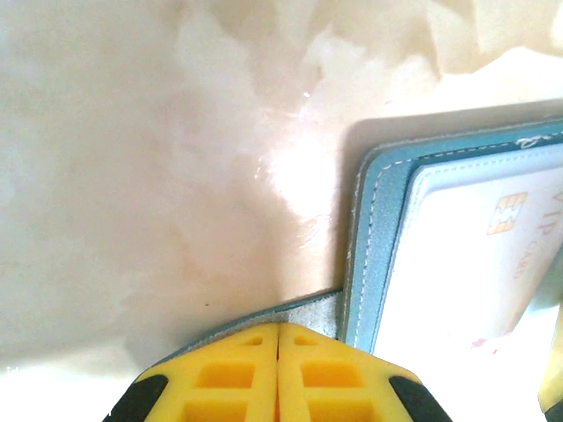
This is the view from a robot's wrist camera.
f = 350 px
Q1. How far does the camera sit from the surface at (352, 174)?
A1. 7.5 centimetres

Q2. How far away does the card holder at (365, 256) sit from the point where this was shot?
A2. 8.1 centimetres

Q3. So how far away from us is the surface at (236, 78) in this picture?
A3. 5.8 centimetres

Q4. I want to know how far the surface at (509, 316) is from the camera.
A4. 11.8 centimetres

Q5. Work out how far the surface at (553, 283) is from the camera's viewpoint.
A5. 11.5 centimetres

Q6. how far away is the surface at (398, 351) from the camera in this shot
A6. 10.5 centimetres

